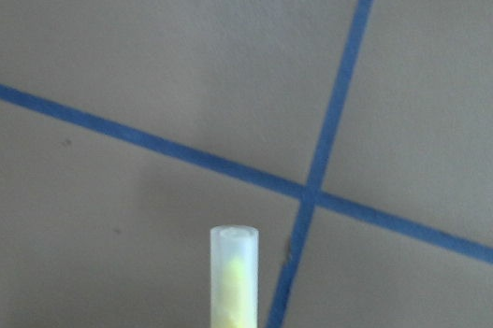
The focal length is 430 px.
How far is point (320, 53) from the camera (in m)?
0.317
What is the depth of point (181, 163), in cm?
30.2
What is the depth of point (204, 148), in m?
0.304
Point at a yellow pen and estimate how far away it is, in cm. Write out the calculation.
Position in the image: (234, 243)
Opposite edges: (210, 303), (256, 303)
Apparent size = 256 − 210 = 46 px
True size ≈ 1.6 cm
Depth = focal length × true size / apparent size = 430 × 1.6 / 46 = 15.0 cm
